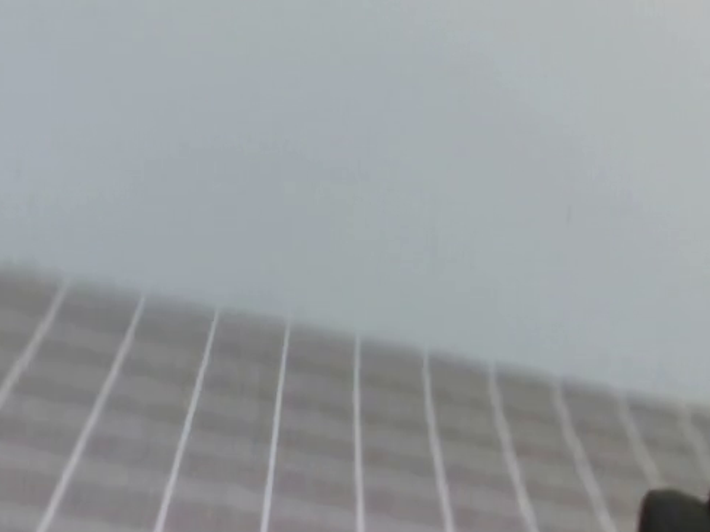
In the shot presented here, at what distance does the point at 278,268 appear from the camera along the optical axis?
0.605 m

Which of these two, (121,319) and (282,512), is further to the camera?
(121,319)

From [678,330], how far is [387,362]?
21.7 centimetres

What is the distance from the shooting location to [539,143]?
0.570 meters

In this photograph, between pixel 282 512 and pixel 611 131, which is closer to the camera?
pixel 282 512

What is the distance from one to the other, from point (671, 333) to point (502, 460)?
201 millimetres

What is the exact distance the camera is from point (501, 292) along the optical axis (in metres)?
0.611

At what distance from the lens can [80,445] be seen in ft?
1.353

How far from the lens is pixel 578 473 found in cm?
49.5

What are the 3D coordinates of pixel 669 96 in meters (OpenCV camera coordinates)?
(0.191, -0.102, 0.548)

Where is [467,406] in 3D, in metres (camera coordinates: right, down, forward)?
(0.068, 0.085, 0.529)

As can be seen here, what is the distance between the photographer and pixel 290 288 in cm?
61.0

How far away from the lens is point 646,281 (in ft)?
1.983

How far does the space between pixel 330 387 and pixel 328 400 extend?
0.55 inches

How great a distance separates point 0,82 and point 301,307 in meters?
0.238

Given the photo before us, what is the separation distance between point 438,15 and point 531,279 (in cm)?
18.7

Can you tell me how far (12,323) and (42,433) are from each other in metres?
0.097

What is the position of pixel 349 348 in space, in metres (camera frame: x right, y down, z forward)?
(-0.003, 0.052, 0.555)

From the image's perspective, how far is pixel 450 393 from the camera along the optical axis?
538mm

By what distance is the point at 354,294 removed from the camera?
2.006 ft

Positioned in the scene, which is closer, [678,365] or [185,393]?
[185,393]
